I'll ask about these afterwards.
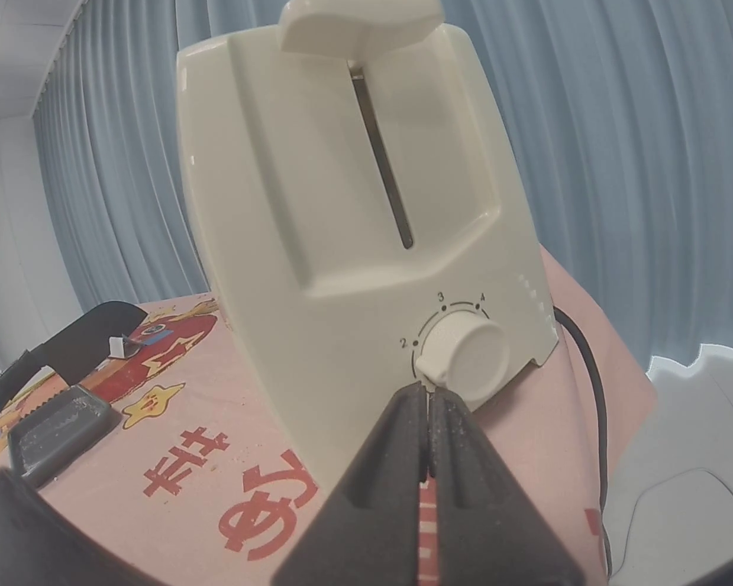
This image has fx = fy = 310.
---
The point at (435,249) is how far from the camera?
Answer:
103 mm.
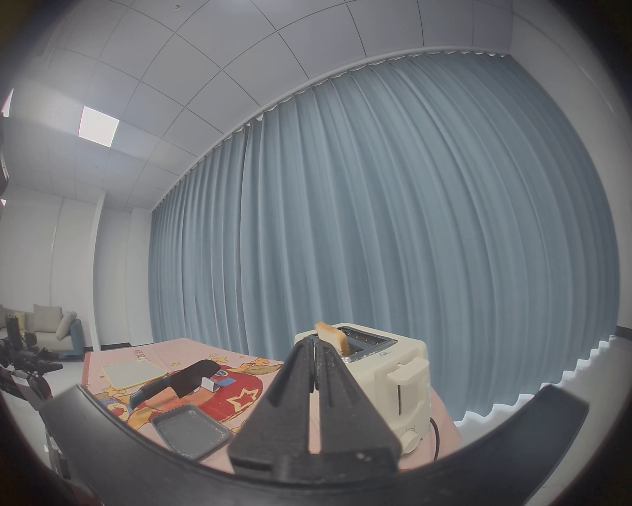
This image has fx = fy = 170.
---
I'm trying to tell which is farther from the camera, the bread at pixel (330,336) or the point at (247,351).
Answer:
The point at (247,351).
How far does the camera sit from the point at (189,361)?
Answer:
490 mm.
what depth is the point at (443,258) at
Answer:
759 mm.
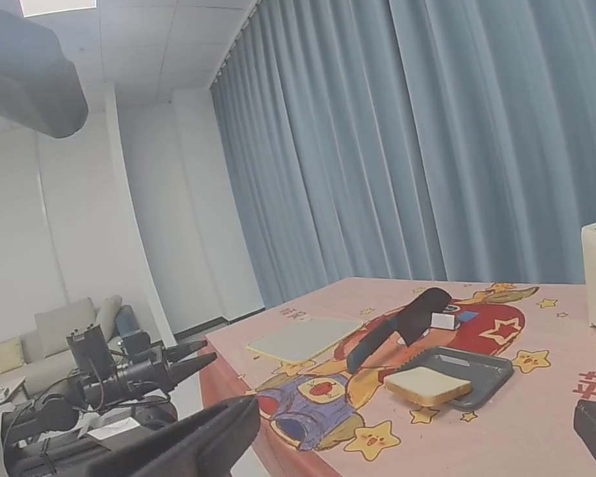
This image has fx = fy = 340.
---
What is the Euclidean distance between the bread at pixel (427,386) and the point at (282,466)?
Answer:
238 mm.
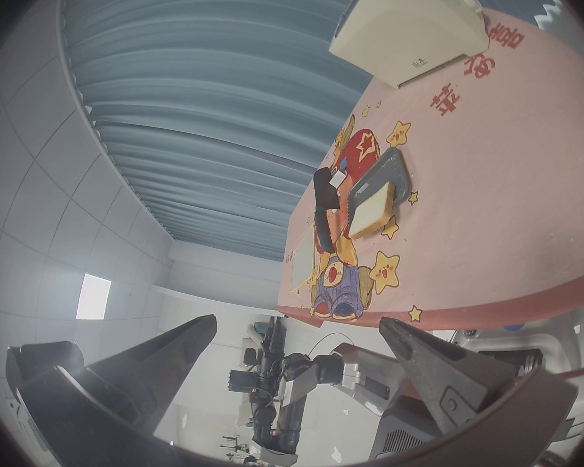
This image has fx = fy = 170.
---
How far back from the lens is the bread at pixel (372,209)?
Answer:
253 mm.
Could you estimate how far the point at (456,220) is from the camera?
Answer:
138 mm.
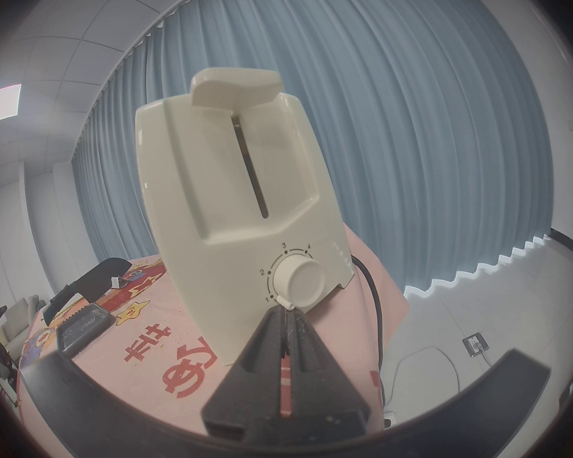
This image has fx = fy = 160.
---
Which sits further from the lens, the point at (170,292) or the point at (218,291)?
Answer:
The point at (170,292).
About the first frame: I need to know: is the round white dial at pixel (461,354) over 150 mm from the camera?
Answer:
No.
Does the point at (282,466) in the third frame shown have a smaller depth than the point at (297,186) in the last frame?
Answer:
No.
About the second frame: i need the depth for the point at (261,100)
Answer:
1406 mm.
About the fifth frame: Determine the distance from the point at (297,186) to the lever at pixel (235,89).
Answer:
67 mm.
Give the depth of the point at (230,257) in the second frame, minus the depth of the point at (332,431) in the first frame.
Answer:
1284 mm.
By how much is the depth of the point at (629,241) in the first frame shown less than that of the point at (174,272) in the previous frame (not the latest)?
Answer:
2957 mm.
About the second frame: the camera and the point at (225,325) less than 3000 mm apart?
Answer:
Yes.
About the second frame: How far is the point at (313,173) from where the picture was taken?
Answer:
1169 mm.
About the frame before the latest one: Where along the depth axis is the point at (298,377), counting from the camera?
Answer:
353 mm.
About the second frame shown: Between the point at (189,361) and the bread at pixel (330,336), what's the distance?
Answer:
643 mm.
